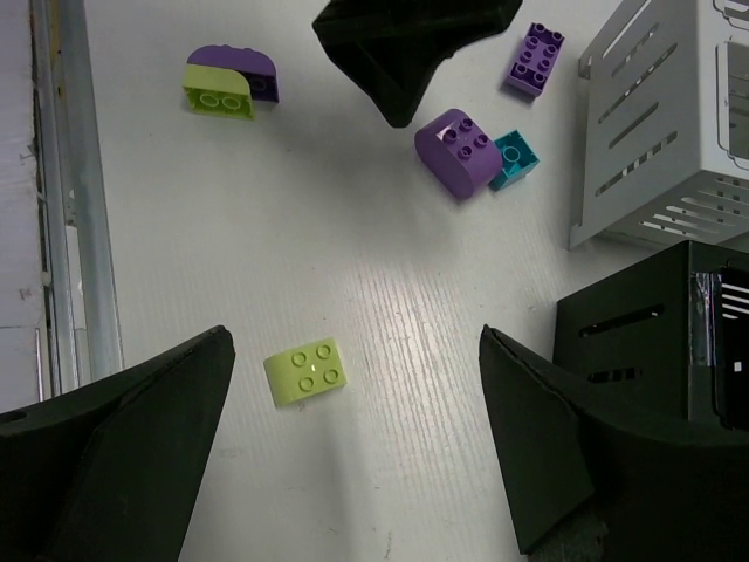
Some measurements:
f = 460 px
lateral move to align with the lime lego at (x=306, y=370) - Left 1.5 inches.
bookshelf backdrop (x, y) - Not in this picture.
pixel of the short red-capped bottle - No short red-capped bottle in this image.
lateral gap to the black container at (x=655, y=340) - Right 5.8 inches.
